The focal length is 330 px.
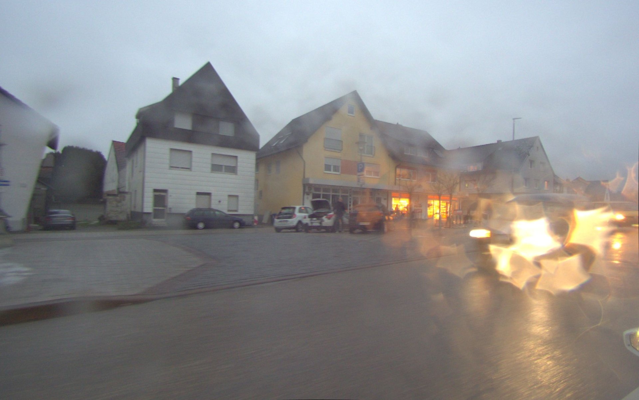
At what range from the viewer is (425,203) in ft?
128

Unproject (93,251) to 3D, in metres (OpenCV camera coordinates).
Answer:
(-5.19, 1.07, 7.43)

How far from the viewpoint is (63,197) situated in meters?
38.9

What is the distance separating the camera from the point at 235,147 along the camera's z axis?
27.8m

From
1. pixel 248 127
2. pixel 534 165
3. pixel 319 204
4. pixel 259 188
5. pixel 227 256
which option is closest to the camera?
pixel 227 256

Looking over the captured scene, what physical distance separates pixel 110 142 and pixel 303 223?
130ft

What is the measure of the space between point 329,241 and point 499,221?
4.69 metres

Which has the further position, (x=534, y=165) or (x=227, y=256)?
(x=534, y=165)

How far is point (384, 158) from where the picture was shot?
35422mm

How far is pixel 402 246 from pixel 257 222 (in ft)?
39.1

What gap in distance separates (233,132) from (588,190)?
72.6 metres

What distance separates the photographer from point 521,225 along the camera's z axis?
25.8 feet

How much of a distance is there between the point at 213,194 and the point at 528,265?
2364 cm

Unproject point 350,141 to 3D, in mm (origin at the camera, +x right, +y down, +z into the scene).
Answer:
(2841, -5880, 32798)

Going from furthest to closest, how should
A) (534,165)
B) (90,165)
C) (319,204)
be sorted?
(534,165)
(90,165)
(319,204)

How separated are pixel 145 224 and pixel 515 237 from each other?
22.9 m

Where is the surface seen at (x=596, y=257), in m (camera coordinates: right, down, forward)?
(7.73, 1.48, 9.23)

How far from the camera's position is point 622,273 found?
7152 mm

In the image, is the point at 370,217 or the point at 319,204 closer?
the point at 370,217

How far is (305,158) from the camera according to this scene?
30057mm

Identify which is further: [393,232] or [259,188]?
[259,188]

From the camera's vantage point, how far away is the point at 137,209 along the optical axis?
26090 mm

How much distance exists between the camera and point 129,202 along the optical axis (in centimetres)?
3084
